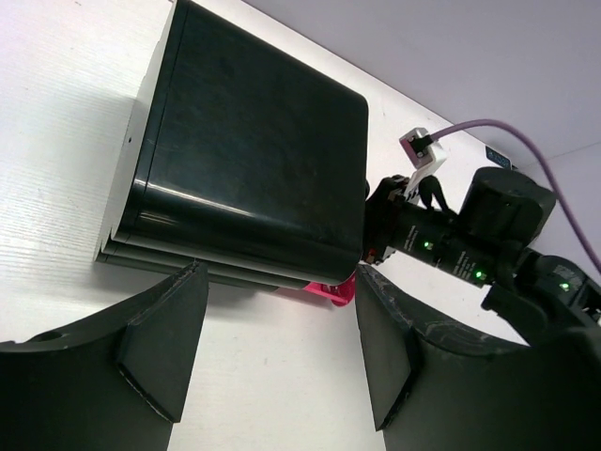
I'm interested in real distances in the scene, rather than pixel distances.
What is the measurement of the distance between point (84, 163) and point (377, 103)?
483 mm

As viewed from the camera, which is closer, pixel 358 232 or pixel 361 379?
pixel 358 232

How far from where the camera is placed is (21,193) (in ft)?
1.12

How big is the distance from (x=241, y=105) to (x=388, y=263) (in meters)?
0.40

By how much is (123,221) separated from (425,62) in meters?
0.58

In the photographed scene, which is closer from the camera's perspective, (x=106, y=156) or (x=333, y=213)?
(x=333, y=213)

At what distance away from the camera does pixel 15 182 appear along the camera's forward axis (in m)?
0.34

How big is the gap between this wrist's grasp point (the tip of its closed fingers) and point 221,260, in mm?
135

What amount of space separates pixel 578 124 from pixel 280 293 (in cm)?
72.8

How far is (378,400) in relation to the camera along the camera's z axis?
0.349 ft

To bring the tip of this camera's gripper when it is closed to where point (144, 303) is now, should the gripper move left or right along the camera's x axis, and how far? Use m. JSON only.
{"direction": "left", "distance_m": 0.035}

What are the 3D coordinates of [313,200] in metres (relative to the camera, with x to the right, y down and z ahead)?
(0.016, -0.023, 0.294)

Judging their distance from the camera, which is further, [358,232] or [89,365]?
[358,232]

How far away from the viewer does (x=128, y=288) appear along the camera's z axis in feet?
1.23

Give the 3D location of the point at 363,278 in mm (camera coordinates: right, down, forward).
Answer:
(25, 17, 130)

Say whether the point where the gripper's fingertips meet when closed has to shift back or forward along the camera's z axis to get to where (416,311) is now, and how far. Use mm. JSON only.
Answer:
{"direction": "back", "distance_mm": 56}

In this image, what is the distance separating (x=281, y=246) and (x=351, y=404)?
0.32 m

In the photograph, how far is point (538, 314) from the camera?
1.065ft

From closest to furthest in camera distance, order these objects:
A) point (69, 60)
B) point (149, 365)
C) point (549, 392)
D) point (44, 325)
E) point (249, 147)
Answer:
point (549, 392)
point (149, 365)
point (249, 147)
point (44, 325)
point (69, 60)

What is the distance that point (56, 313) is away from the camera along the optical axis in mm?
338

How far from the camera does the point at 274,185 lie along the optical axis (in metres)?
0.28

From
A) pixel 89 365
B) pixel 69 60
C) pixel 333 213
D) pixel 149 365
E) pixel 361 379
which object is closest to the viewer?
pixel 89 365

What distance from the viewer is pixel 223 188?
0.25 m

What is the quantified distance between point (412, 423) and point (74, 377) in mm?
65

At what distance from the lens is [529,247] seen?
36.4 centimetres

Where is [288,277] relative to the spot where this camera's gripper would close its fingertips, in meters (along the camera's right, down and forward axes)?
(0.001, 0.026, 0.179)

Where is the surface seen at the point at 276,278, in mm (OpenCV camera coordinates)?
(-15, 44, 331)
